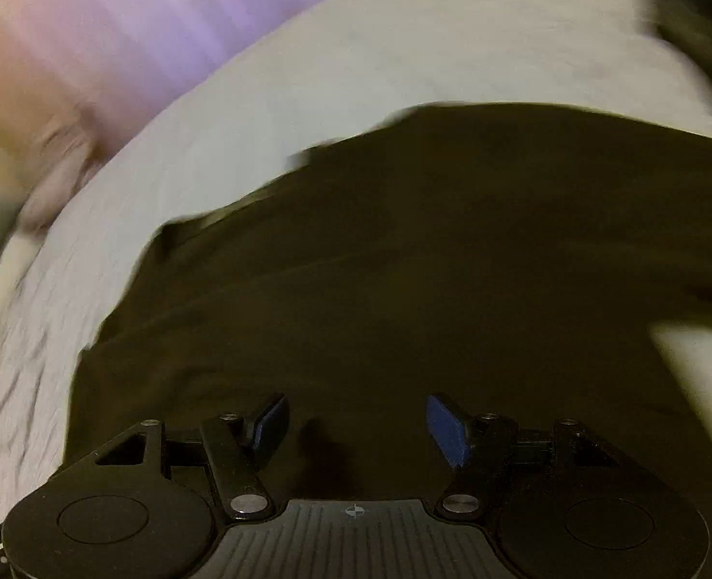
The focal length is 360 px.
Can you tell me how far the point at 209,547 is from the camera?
0.138 ft

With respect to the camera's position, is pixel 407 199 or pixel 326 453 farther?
pixel 407 199

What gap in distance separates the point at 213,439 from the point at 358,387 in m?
0.072

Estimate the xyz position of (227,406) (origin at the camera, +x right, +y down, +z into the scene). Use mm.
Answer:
(-61, 55, 156)

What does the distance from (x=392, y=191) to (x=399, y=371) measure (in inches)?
3.89

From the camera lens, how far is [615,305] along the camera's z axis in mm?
122

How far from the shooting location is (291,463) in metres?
0.131

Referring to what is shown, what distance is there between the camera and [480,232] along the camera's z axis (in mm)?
156

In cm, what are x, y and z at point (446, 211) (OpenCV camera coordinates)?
(4.3, -3.8, 16.6)

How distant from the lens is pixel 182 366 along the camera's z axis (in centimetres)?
17.9

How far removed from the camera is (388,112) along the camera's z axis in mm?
265

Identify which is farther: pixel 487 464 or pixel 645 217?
pixel 645 217

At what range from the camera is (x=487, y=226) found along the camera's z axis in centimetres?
15.6

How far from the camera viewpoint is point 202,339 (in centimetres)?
19.1

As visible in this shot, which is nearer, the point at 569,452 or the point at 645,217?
the point at 569,452

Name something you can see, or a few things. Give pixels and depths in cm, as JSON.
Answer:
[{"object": "garment", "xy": [428, 267], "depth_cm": 15.7}]

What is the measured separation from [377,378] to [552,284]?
82 mm
